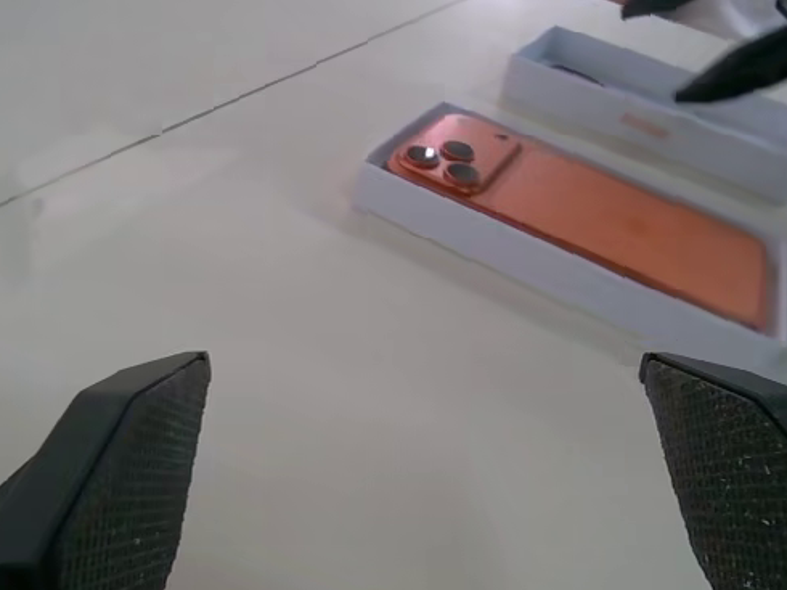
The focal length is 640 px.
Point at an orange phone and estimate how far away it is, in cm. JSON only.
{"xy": [577, 206], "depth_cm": 27.2}
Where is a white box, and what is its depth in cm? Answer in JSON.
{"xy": [741, 153], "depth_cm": 36.4}
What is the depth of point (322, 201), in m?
0.277
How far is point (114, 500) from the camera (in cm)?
6.6
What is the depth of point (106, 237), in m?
0.235
